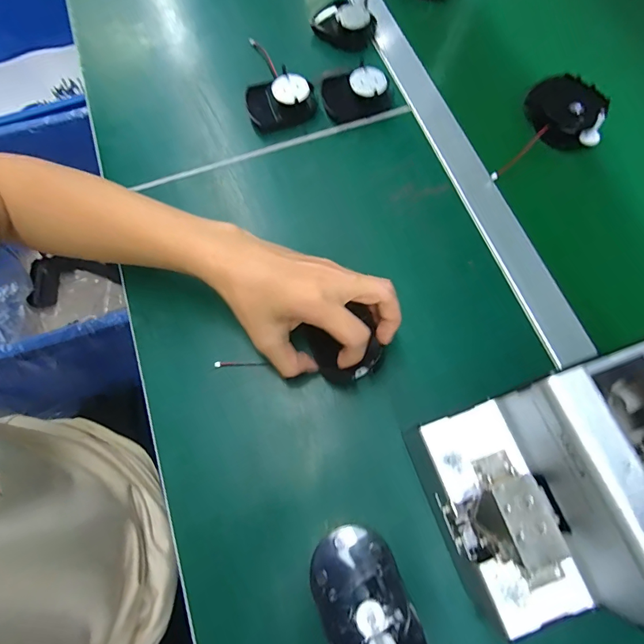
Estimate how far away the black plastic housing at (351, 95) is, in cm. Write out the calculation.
Opposite edges: (322, 104), (389, 83)
Physical span ≈ 7.9 cm
Apparent span = √((389 − 322)² + (104 − 83)²) = 70 px
Focal length ≈ 400 px
Depth = focal length × physical span / apparent span = 400 × 7.9 / 70 = 45.1 cm
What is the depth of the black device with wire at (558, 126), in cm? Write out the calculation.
Opposite edges: (491, 179), (609, 100)
Physical span ≈ 15.1 cm
Apparent span = √((609 − 491)² + (179 − 100)²) = 142 px
Depth = focal length × physical span / apparent span = 400 × 15.1 / 142 = 42.5 cm
